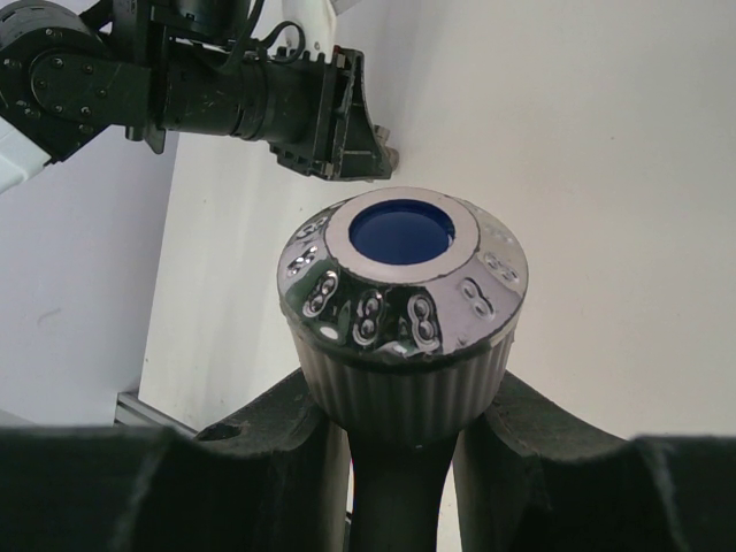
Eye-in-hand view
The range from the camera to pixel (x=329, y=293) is 7.1 centimeters.
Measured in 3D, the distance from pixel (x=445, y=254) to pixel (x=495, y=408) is 3.1 centimeters.
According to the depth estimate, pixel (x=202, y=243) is 71.4 centimeters from the camera.
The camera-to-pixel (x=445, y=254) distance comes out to 7.3 centimeters.
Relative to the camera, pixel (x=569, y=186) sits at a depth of 35.1 centimeters.
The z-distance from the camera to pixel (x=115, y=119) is 29.4 centimeters.
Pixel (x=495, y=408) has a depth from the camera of 8.4 centimeters.
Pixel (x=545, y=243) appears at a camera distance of 35.8 centimeters.
